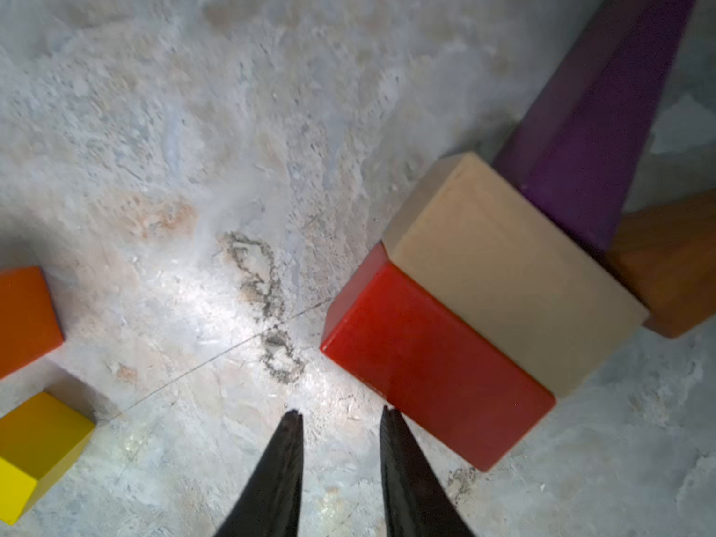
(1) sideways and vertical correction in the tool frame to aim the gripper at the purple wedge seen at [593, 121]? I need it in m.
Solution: You'd move 0.059 m right and 0.084 m up.
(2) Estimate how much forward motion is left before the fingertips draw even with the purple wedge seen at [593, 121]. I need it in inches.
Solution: Looks like 0.7 in.
